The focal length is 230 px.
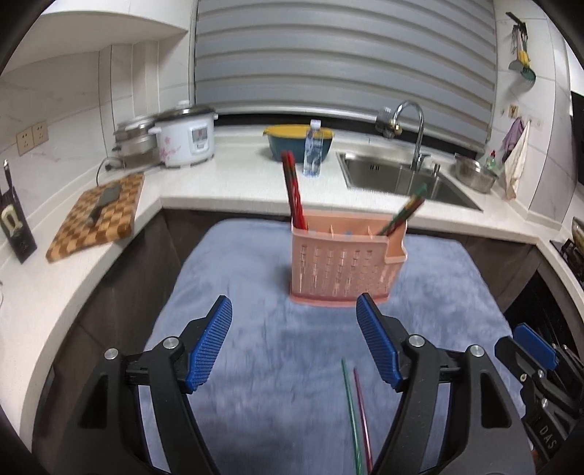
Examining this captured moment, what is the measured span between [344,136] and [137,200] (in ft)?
3.11

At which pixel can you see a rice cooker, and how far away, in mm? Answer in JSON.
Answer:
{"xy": [184, 137], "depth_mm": 686}

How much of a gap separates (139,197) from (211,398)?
24.03 inches

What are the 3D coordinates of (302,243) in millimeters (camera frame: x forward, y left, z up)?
(312, -14, -8)

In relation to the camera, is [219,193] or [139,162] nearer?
[219,193]

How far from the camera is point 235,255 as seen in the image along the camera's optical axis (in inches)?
18.85

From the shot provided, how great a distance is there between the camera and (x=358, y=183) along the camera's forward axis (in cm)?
102.2

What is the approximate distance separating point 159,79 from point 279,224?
1.08m

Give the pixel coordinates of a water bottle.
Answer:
(313, 149)

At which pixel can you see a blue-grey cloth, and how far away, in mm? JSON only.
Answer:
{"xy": [237, 263], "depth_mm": 455}

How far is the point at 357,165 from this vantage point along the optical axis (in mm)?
981

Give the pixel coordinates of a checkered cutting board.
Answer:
(98,216)

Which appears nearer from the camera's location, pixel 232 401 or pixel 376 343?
pixel 376 343

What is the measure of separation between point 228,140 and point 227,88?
0.28m

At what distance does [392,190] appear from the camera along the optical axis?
1029 millimetres

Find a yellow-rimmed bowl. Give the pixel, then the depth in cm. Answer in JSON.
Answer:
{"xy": [298, 140], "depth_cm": 72.3}

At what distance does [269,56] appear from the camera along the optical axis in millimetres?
805

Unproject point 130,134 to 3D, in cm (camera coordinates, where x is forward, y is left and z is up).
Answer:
(67.8, 66.8, 42.4)

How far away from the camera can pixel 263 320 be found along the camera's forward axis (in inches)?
13.55

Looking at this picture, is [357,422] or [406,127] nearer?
[357,422]

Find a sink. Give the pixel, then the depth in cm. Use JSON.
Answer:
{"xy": [401, 179], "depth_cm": 98.4}

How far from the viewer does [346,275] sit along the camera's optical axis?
337 mm

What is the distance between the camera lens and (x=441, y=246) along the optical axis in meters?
0.52
